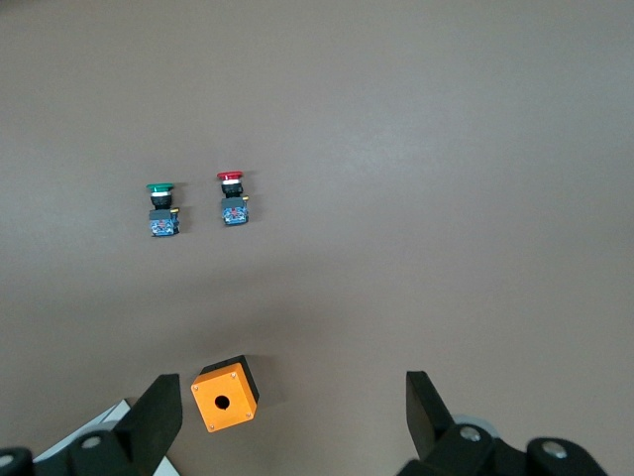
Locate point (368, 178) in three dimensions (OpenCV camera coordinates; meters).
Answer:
(0.075, -0.093, 0.589)

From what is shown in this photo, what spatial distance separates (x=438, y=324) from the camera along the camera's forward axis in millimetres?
616

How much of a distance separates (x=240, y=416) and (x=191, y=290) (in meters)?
0.206

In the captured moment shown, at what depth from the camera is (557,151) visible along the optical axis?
0.585 m

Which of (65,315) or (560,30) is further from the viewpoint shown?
(65,315)

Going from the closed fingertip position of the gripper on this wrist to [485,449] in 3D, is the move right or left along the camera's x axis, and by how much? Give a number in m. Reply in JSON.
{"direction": "right", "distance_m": 0.054}

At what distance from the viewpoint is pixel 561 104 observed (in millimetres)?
577

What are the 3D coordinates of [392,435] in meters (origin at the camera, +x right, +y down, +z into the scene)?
(0.123, 0.328, 0.638)

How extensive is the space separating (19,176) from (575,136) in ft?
2.808

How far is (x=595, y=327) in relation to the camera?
0.618 meters

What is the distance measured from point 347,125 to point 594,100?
1.243 feet

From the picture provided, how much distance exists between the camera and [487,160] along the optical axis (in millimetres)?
587

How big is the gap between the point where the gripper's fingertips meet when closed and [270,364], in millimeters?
484

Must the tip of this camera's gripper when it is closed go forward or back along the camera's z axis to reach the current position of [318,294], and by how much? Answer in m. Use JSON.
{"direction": "forward", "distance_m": 0.445}

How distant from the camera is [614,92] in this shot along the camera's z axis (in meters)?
0.576

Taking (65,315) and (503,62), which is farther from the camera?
(65,315)

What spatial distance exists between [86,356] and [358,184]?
0.516 m

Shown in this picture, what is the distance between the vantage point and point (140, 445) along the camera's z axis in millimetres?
116

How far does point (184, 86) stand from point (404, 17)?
34.3cm

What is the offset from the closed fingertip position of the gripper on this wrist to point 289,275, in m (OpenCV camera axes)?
(-0.036, -0.004, 0.441)

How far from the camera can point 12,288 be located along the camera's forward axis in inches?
23.71

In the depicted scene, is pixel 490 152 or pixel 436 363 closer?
pixel 490 152

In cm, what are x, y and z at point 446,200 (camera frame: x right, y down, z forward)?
(19.7, -6.0, 59.4)

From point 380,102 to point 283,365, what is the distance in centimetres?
43.9

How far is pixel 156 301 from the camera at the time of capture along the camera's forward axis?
608 millimetres
